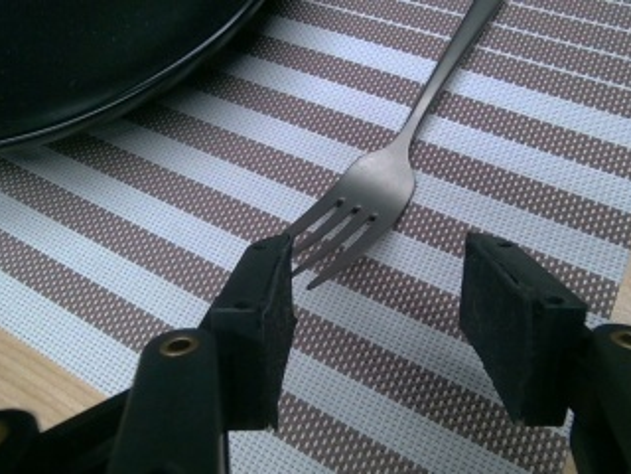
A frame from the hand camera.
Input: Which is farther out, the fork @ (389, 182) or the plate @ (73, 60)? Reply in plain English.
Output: Of the pair the fork @ (389, 182) and the plate @ (73, 60), the one farther out is the plate.
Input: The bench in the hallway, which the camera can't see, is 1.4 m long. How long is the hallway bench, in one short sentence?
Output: The hallway bench is 1.4 m long.
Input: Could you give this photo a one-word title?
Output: Fork
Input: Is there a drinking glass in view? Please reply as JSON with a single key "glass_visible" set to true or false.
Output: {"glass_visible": false}
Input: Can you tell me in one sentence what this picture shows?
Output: A metal fork lies on a striped brown and white mat next to a round black dish, with two black gripper fingers reaching in from the bottom of the view.
